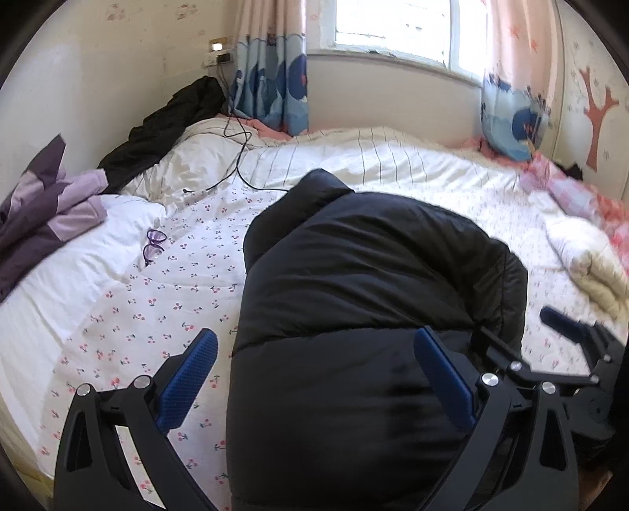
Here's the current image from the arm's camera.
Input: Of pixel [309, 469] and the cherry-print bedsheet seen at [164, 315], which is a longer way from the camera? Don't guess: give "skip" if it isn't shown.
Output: The cherry-print bedsheet seen at [164, 315].
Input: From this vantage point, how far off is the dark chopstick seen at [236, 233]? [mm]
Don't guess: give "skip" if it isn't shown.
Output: skip
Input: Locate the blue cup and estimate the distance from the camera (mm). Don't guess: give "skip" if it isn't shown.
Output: skip
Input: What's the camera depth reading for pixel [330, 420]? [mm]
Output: 114 millimeters, roughly.
